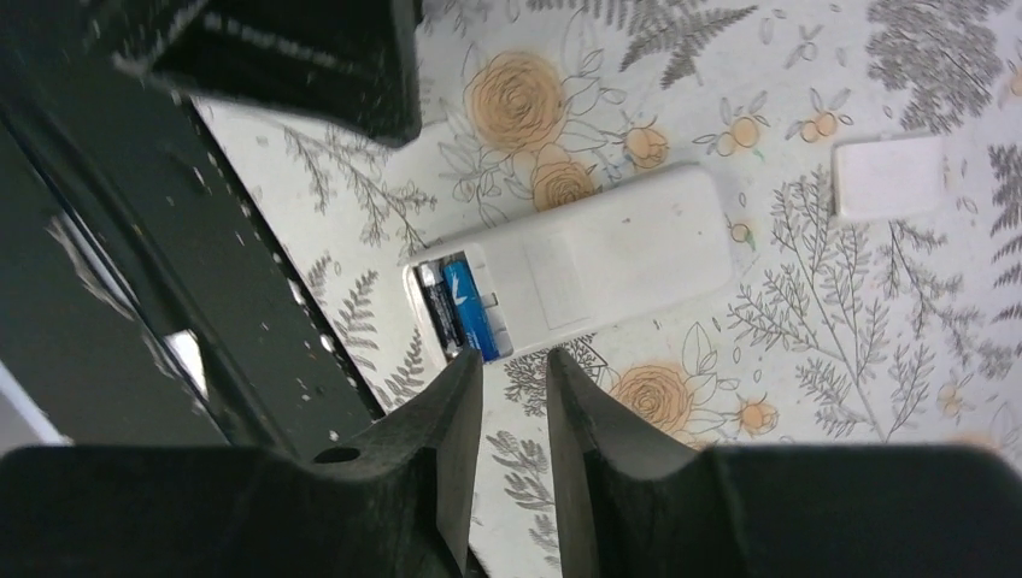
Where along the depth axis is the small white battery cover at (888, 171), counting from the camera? About 22.3cm from the camera.
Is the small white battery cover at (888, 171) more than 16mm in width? yes
